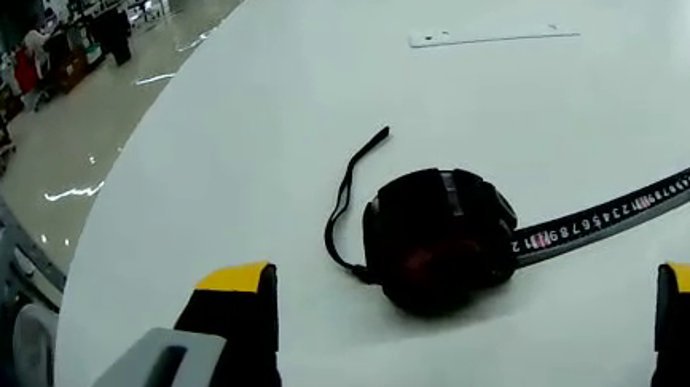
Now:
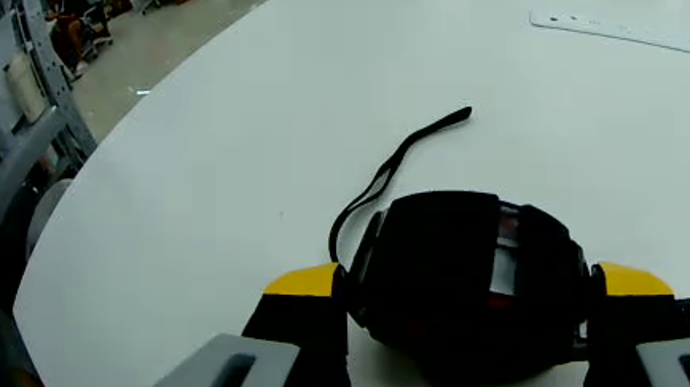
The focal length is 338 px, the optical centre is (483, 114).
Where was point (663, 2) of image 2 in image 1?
out of view
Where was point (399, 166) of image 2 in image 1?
[352, 182]
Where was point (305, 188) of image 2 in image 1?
[289, 222]
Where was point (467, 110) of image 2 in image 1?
[386, 129]
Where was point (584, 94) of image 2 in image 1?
[470, 94]
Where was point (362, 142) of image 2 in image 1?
[317, 175]
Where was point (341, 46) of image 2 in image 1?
[263, 103]
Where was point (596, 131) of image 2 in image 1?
[487, 119]
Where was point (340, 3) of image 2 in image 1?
[243, 63]
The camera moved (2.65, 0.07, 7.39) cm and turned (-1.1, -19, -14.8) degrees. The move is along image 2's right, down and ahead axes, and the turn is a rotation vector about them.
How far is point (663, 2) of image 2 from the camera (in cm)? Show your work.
Same point in image 1: out of view, so can't triangulate
Depth by eye ≈ 60.2 cm
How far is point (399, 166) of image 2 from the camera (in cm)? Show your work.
Same point in image 1: (352, 182)
Lens distortion: too large to triangulate
Depth by eye ≈ 21.3 cm
